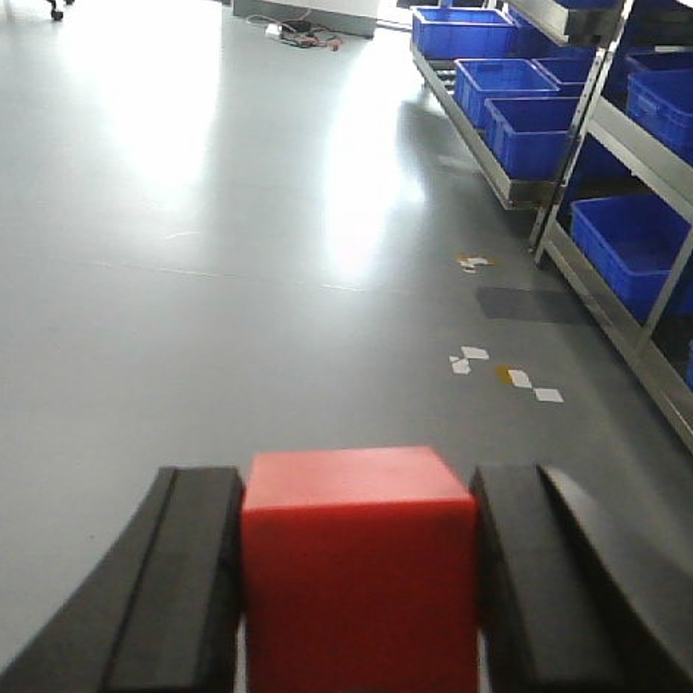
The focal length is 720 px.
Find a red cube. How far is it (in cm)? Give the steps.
Pixel: (358, 538)
Endpoints: (244, 572), (475, 569)
Span in pixels = √((475 - 244)² + (572 - 569)²) = 231 px
True span ≈ 3.1 cm
Distance = focal length × true span / span in pixels = 720 × 3.1 / 231 = 9.7 cm
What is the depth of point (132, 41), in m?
3.645
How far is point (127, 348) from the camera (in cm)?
169.9
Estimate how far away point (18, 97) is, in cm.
280.3
